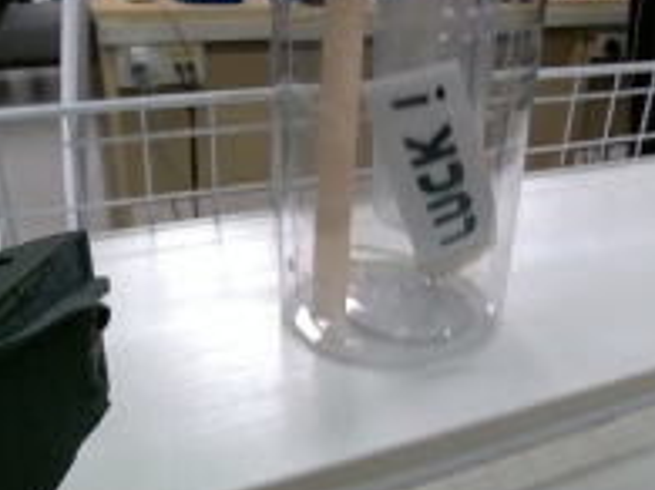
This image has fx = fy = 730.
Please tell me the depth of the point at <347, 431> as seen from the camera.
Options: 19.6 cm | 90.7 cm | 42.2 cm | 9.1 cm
19.6 cm

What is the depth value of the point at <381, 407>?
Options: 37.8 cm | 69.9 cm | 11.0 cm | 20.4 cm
20.4 cm

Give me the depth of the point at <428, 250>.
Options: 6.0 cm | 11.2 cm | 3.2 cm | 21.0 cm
21.0 cm

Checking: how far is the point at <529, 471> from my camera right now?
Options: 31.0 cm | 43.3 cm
43.3 cm

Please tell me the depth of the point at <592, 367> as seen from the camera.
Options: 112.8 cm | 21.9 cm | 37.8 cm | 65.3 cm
21.9 cm

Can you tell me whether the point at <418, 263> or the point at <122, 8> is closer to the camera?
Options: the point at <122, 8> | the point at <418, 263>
the point at <418, 263>

